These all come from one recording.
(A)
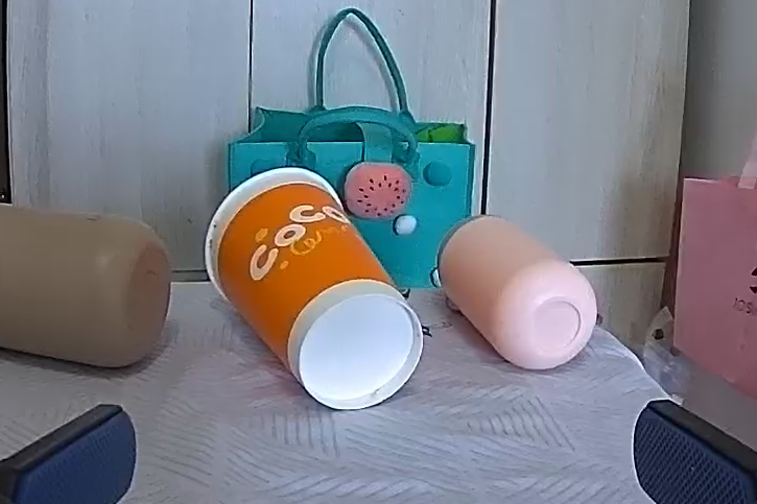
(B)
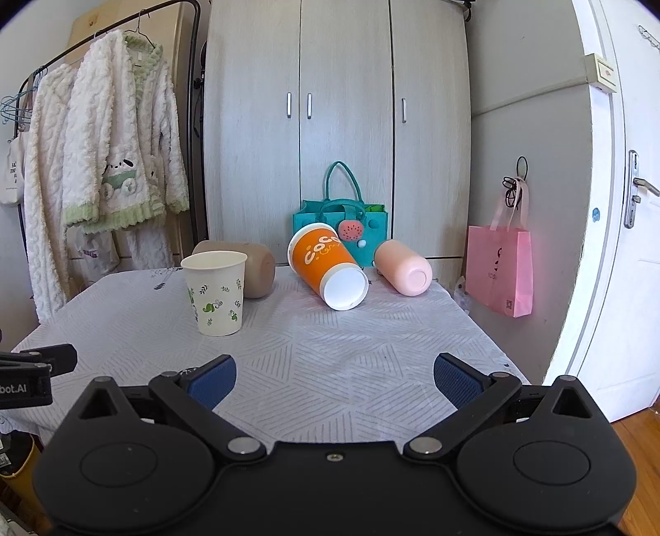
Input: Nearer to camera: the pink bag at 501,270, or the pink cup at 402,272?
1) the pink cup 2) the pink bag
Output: 1
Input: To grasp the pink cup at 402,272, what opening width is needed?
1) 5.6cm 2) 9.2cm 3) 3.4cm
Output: 1
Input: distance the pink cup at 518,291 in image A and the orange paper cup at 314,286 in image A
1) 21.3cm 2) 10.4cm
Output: 2
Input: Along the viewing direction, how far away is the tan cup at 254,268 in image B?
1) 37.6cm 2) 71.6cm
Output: 1
